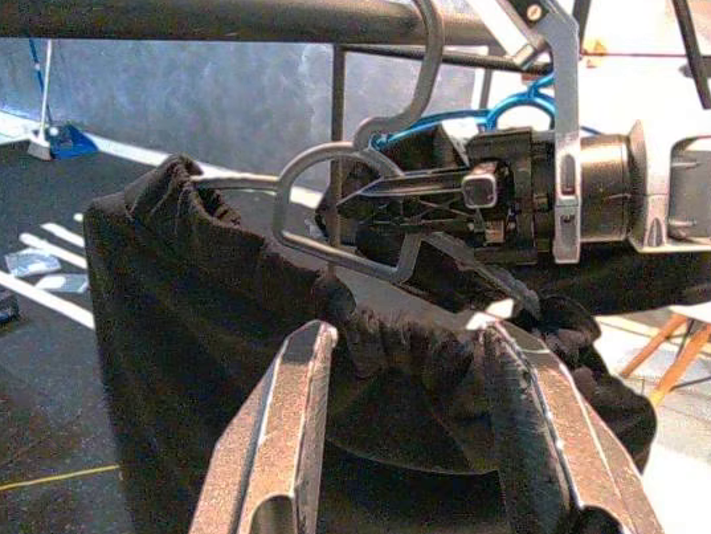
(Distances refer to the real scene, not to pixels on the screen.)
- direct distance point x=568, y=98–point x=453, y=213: 0.070 metres.
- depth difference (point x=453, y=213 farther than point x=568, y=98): 0.034 metres.
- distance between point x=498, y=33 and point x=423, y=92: 0.038 metres.
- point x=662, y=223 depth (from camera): 0.216 metres.
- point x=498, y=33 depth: 0.210 metres.
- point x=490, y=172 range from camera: 0.230 metres.
